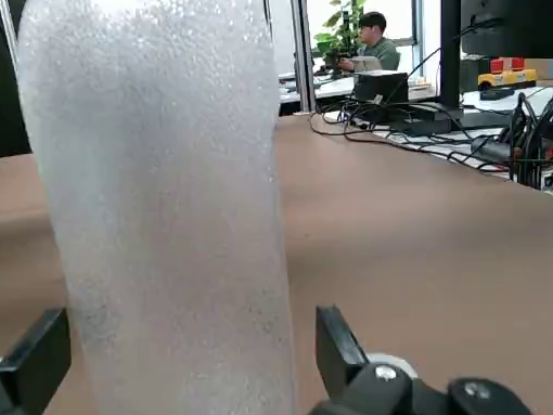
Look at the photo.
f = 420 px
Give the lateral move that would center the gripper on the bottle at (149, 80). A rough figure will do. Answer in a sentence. Relative to the jaws, the side-to-side position of the bottle is 1 centimetre to the left.
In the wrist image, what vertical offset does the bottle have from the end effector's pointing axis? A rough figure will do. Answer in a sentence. The TCP, moving up or down in the tool frame to center on the bottle, needs to go 8 centimetres up.
